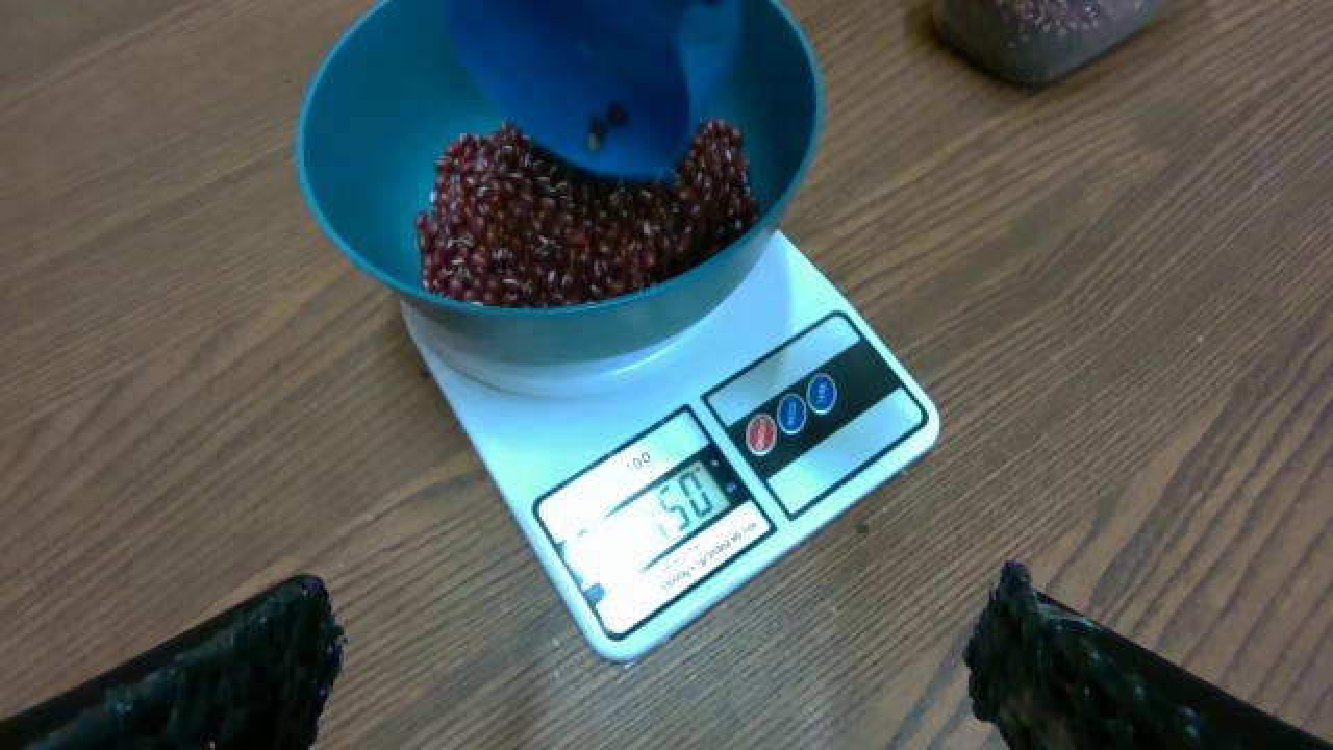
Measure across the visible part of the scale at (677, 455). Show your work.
Physical size ≈ 15.1 cm
Opposite edges: (502, 494), (838, 292)
Size in the image = √((838 - 502)² + (494 - 292)²) = 392 px
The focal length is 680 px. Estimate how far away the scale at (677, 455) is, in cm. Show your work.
Depth = focal length · physical size / size in the image = 680 · 15.1 / 392 = 26.2 cm
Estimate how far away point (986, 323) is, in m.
0.290
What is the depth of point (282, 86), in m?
0.378
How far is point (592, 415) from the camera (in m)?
0.252
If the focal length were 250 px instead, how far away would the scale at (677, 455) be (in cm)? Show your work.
Depth = focal length · physical size / size in the image = 250 · 15.1 / 392 = 9.6 cm
